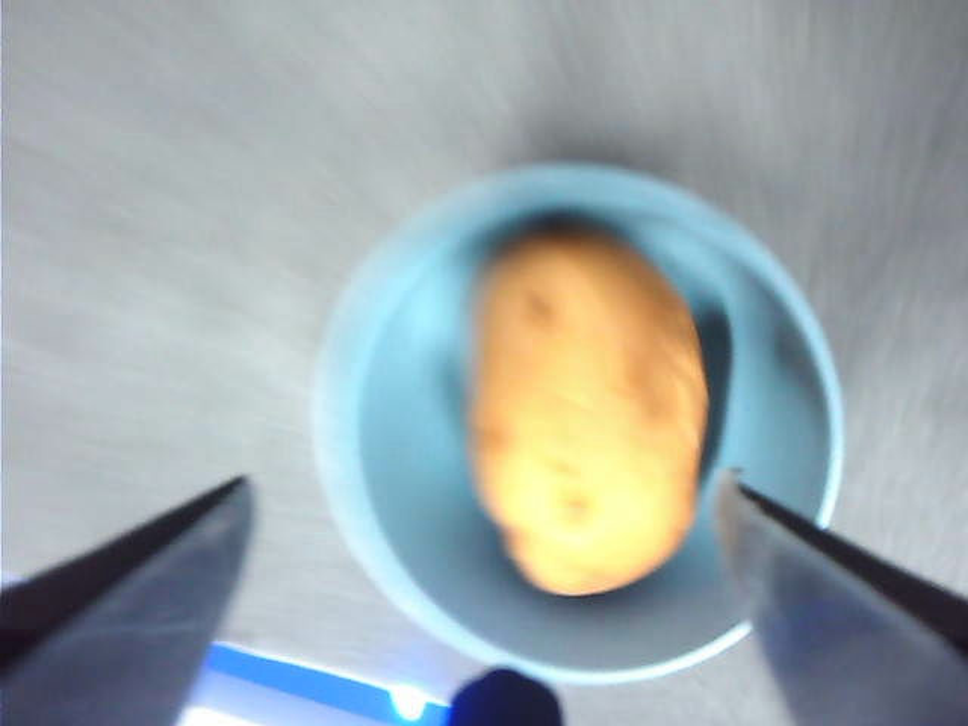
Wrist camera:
**Does the extended centerline of the gripper come within 1 centimeter of the blue bowl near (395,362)? True or false?**
False

**If I'm looking through this camera, how far away is the potato (cm)? Number only.**
15.5

**From the gripper's perspective, how far above or below its aim is the potato (cm)? Number only. Use signs: + is up.**
1.2

**Lateral shift needed to align the end effector with the potato (cm)? Number only. Use signs: + is left.**
-2.2

**gripper pushed 2.5 centimeters where it points... still short of the blue bowl? True or false?**
True

